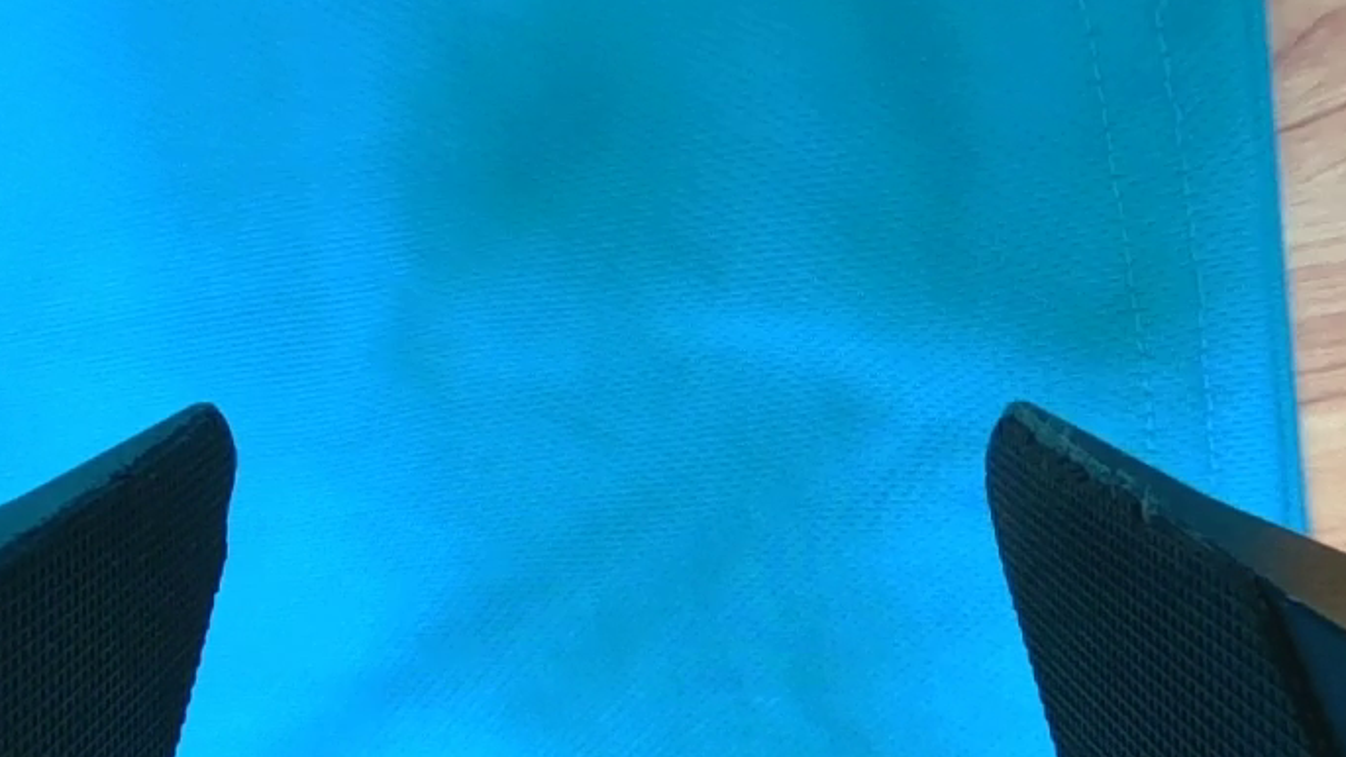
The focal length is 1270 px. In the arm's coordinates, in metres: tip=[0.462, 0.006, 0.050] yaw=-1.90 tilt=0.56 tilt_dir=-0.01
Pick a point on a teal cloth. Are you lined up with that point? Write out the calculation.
Teal cloth: pixel (467, 18)
Spot straight below the gripper: (663, 316)
Error right in the image ~ -0.026 m
Error up in the image ~ 0.042 m
Image right, in the arm's axes = (cos(yaw), sin(yaw)) = (cos(-1.90), sin(-1.90)) = (-0.323, -0.946)
Image up, in the arm's axes = (-sin(yaw), cos(yaw)) = (0.946, -0.323)
Move = error right * image right + error up * image up = -0.026 * (-0.323, -0.946) + 0.042 * (0.946, -0.323) = (0.048, 0.011) m
New position = tip + move = (0.462, 0.006) + (0.048, 0.011) = (0.510, 0.017) m
Distance to move = sqrt(0.048**2 + 0.011**2) = 0.049 m
Lined up (within 0.02 m)? 0.049 >= 0.02, so no
